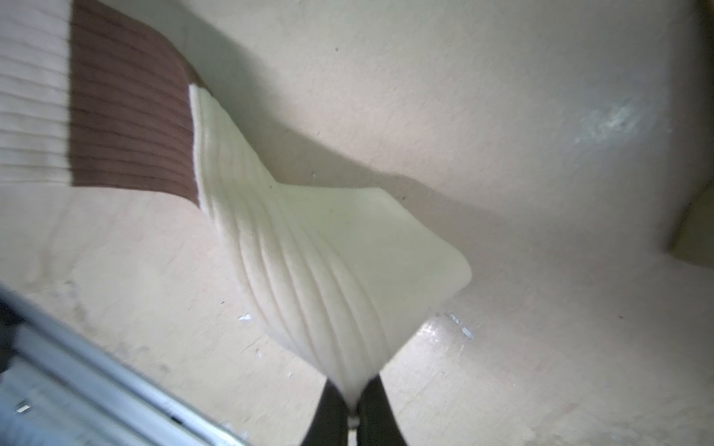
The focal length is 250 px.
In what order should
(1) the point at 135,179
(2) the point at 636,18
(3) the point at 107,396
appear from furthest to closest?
(3) the point at 107,396 → (1) the point at 135,179 → (2) the point at 636,18

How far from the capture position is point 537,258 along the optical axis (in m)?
0.126

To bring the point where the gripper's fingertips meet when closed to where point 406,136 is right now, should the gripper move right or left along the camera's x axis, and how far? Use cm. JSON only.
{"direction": "right", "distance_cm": 2.7}

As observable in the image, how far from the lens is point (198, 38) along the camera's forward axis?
0.139 m

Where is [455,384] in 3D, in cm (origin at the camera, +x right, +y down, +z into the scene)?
(5.9, 8.7, 14.3)

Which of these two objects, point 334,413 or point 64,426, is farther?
point 64,426

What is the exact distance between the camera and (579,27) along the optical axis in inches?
4.32

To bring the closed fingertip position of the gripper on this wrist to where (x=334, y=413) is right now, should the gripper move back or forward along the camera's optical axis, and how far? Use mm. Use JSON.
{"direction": "back", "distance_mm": 31}

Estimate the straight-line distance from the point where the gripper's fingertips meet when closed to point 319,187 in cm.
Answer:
8.3

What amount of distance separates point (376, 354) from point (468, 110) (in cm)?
11.1

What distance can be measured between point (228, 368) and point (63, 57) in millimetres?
177

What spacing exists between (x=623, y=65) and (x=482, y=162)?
67mm

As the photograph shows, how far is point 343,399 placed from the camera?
6.9 centimetres

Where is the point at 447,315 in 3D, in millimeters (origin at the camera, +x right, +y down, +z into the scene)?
(53, 49, 138)

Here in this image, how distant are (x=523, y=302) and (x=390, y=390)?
89mm

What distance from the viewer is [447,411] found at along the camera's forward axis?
0.147 m

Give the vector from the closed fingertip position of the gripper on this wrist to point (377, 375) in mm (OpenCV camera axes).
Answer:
(7, -6, -18)

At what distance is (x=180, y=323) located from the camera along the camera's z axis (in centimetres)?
17.1

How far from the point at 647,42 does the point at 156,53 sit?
22.2cm

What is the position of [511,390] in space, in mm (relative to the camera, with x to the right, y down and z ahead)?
(88, 88, 139)

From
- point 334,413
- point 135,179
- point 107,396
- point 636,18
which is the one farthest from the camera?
point 107,396

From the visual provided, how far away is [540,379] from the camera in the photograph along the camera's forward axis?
13.5 centimetres

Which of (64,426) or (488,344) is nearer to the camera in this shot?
(488,344)

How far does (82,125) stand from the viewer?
12.0 centimetres

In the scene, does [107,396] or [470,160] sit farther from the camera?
[107,396]

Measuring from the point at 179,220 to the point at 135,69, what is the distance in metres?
0.078

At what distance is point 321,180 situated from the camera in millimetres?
139
